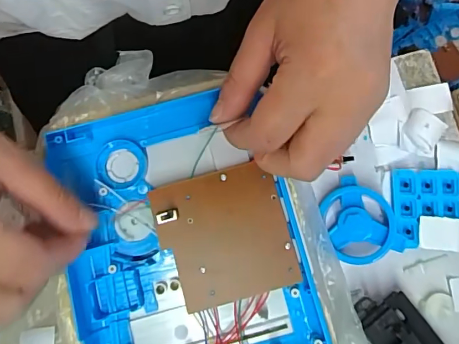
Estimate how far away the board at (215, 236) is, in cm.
25.7
